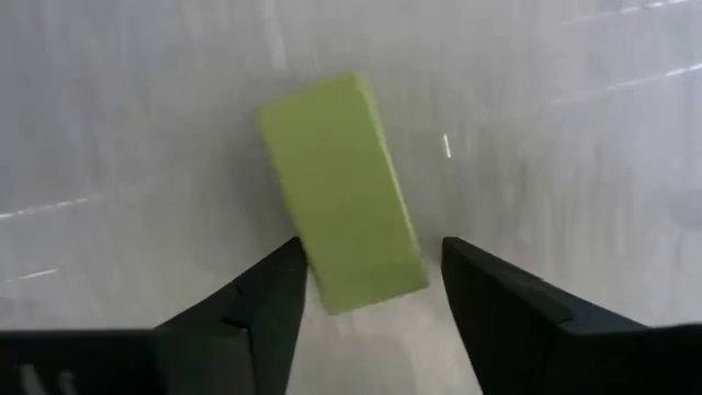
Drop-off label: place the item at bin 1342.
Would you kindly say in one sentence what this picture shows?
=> The picture shows a yellow-green rectangular block on a streaky grey surface, with two dark gripper fingers near its lower end.
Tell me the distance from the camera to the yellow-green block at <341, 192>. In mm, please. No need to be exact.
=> 93 mm, roughly.
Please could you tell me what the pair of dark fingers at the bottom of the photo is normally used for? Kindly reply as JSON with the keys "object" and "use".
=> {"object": "gripper fingers", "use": "grasping and holding objects"}
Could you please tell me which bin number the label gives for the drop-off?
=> Bin 1342
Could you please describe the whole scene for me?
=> A plain yellow-green rectangular block lies at a slant on a grey, slightly shiny surface with streaks and scratches. Two dark gripper fingers reach in from the bottom of the photo, one on each side of the block's lower end.
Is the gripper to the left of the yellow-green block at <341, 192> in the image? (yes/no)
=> no
